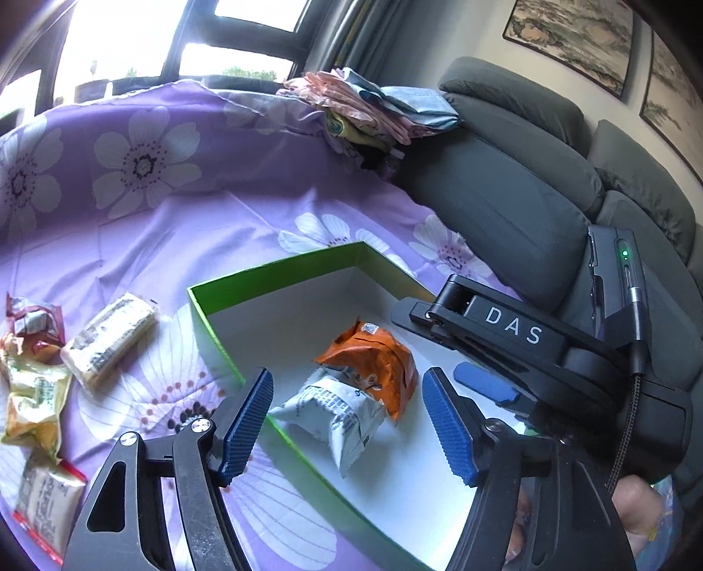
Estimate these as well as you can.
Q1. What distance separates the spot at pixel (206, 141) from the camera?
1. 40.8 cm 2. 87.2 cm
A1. 1. 40.8 cm

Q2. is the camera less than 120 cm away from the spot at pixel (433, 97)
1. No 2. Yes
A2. 2. Yes

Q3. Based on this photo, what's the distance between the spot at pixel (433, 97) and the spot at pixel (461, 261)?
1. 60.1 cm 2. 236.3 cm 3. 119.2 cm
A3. 1. 60.1 cm

